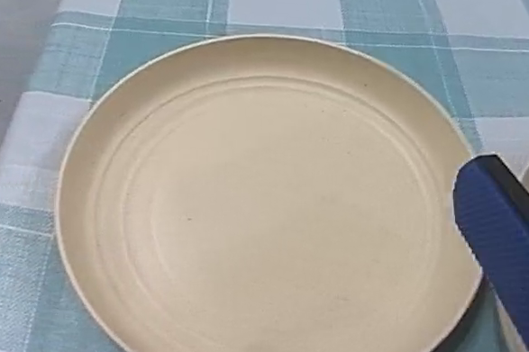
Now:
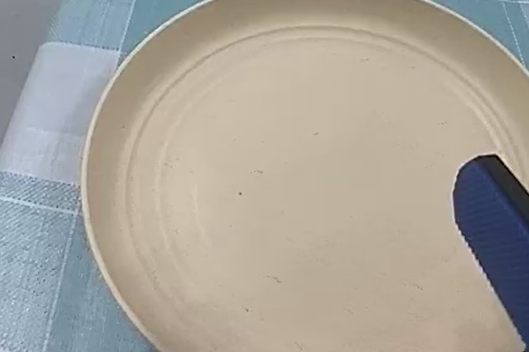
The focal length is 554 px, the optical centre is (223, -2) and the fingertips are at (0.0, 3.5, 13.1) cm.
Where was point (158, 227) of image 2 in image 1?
[121, 248]
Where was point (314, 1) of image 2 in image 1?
[260, 55]
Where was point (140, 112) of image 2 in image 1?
[106, 151]
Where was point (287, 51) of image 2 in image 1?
[235, 98]
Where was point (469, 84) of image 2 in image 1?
[396, 125]
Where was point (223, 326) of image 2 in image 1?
[175, 328]
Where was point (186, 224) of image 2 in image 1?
[145, 245]
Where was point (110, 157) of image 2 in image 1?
[80, 189]
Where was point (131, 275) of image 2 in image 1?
[98, 287]
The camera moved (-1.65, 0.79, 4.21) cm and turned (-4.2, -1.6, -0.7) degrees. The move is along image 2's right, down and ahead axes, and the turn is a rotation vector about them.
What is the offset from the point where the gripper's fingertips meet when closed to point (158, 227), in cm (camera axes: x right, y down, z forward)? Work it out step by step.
Same point in image 1: (121, 248)
Lens distortion: too large to triangulate
Depth ≈ 19.7 cm
Right of the camera ≈ -2.5 cm
Down from the camera ≈ 8.7 cm
Offset = (right, down, depth) - fingertips = (-2.5, 8.7, 19.7) - (0.0, 3.5, 13.1) = (-2.5, 5.2, 6.6) cm
Would closing now pinch that exact spot? no
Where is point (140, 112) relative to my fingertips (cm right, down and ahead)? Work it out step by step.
Same point in image 1: (106, 151)
Lens distortion: too large to triangulate
Depth ≈ 22.5 cm
Right of the camera ≈ -3.5 cm
Down from the camera ≈ 4.8 cm
Offset = (right, down, depth) - fingertips = (-3.5, 4.8, 22.5) - (0.0, 3.5, 13.1) = (-3.5, 1.3, 9.4) cm
Would closing now pinch that exact spot? no
